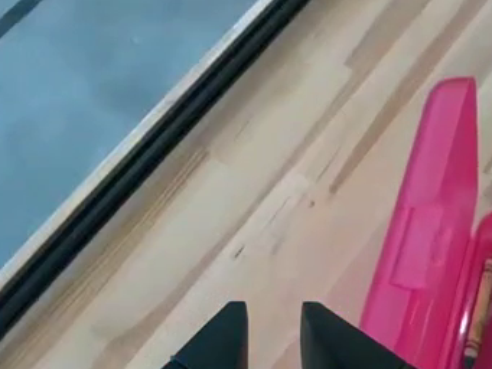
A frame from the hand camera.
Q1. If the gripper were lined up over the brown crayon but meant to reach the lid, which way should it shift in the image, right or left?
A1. left

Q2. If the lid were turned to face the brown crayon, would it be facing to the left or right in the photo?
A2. right

